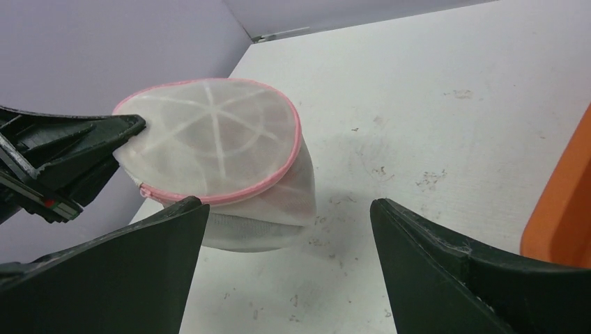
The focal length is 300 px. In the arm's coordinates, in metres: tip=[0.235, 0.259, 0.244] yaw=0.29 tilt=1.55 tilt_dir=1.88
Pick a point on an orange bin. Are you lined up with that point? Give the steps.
Orange bin: at (557, 233)
Where the gripper would land if lowered vertically: (404, 309)
Error right in the picture ~ 0.130 m
Error up in the picture ~ 0.012 m
Picture right, in the arm's axes = (cos(yaw), sin(yaw)) = (cos(0.29), sin(0.29)) = (0.958, 0.286)
Picture up, in the arm's axes = (-sin(yaw), cos(yaw)) = (-0.286, 0.958)
Move = error right * picture right + error up * picture up = 0.130 * (0.958, 0.286) + 0.012 * (-0.286, 0.958) = (0.121, 0.049) m
New position = tip + move = (0.235, 0.259) + (0.121, 0.049) = (0.356, 0.308) m
Length of the move = sqrt(0.121**2 + 0.049**2) = 0.131 m
Lined up (within 0.02 m)? 0.131 >= 0.02, so no
